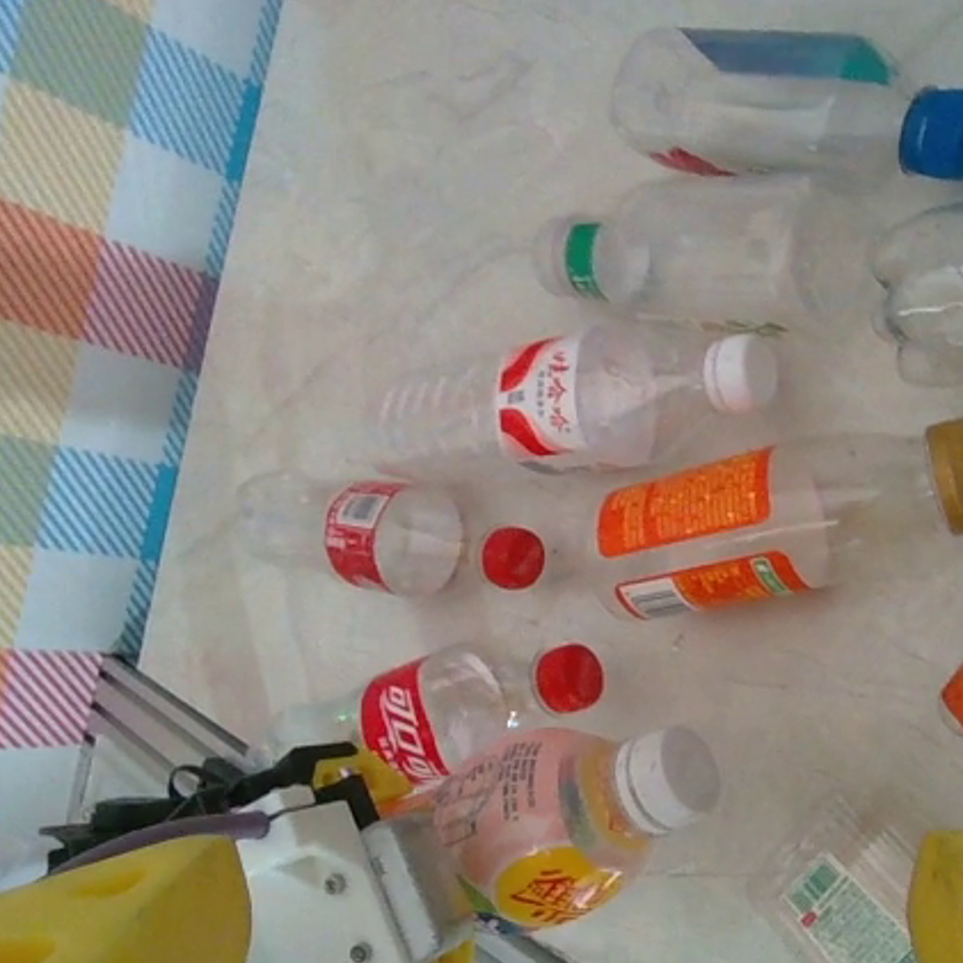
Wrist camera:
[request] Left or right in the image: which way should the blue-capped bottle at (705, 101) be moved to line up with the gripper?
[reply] left
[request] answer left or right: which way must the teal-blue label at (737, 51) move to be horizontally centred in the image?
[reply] left
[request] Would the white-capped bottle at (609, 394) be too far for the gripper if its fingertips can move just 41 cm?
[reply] no
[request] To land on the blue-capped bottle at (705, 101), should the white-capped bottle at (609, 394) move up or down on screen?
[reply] up
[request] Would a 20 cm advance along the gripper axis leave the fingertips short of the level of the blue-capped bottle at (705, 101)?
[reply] yes
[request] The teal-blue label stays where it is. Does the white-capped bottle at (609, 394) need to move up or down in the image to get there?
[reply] up
